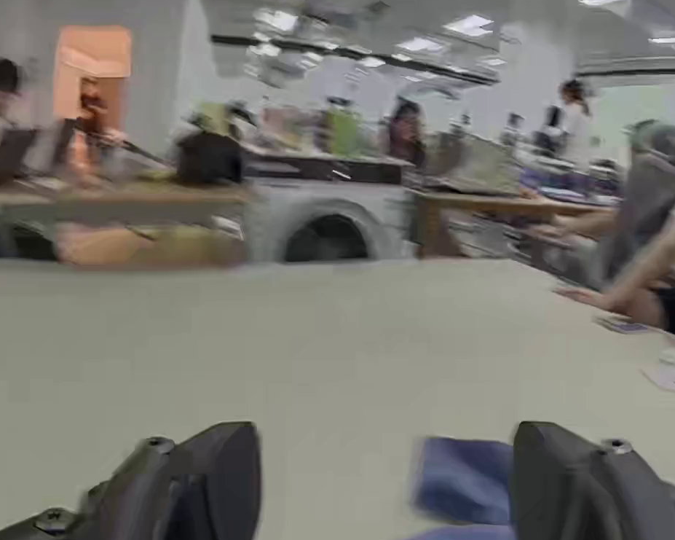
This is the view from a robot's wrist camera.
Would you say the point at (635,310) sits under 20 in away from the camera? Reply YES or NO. NO
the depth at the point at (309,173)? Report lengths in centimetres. Looks like 139.7 cm.
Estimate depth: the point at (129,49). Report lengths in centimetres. Estimated at 508.8 cm.
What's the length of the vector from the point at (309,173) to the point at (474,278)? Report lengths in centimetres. That's roughly 65.0 cm.
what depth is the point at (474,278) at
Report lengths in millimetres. That's 1204 mm.
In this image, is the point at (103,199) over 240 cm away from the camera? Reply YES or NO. NO
